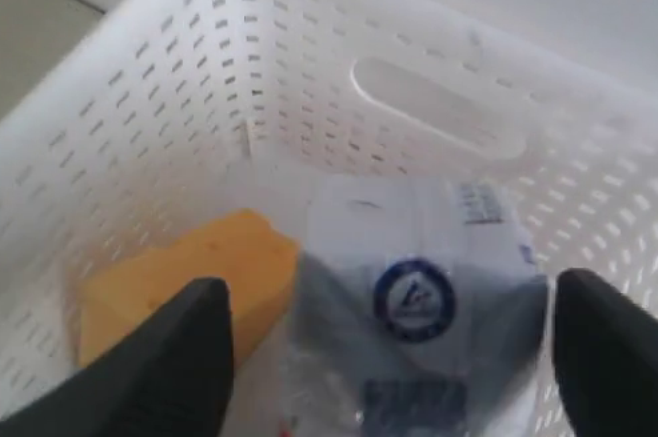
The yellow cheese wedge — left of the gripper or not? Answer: Yes.
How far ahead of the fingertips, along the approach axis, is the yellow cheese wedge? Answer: 0.07 m.
